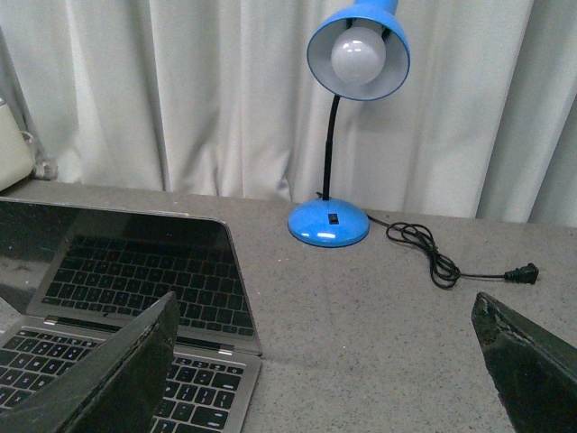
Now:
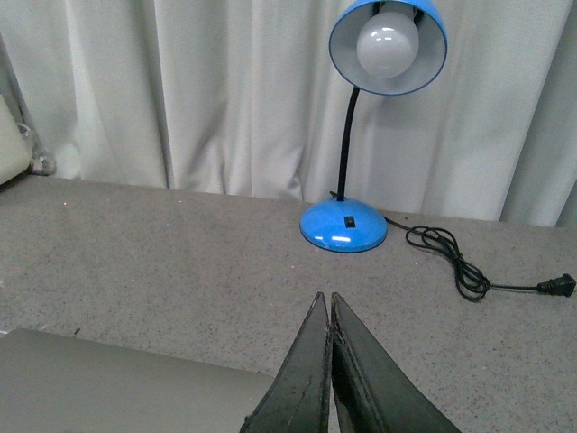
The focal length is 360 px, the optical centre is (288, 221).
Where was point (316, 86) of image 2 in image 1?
[302, 93]
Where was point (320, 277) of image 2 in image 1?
[305, 269]
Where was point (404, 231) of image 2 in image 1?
[385, 227]
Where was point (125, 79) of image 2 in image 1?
[124, 88]
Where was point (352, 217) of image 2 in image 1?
[335, 215]
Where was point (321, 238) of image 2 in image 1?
[307, 235]
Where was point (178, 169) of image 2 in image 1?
[174, 172]
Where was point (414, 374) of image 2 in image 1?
[387, 352]
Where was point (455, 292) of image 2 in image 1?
[429, 281]
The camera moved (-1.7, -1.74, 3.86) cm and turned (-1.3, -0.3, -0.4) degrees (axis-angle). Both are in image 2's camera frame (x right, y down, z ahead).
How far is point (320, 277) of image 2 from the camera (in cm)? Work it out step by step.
Match in image 1: (305, 269)
Lens distortion: small
With the camera's turn undone = (305, 269) rotated by (1.3, 0.3, 0.4) degrees = (307, 261)
Shift in y = 261 − 277 = -16 px
Pixels from centre = 261 − 221 = 40 px
Depth = (focal length × move down − pixels from centre × move ahead) / shift = (360 × (-1.74) − 40 × 3.86) / (-16) = (-626.4 − 154.4) / (-16) = -780.8 / (-16) = 48.8 cm
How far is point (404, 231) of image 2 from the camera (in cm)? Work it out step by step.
Match in image 1: (385, 227)
Lens distortion: small
With the camera's turn undone = (385, 227) rotated by (1.3, 0.3, 0.4) degrees = (387, 220)
Shift in x = 387 − 404 = -17 px
Pixels from centre = 387 − 288 = 99 px
Depth = (focal length × move right − pixels from centre × move ahead) / shift = (360 × (-1.7) − 99 × 3.86) / (-17) = (-612 − 382.14) / (-17) = -994.14 / (-17) = 58.5 cm
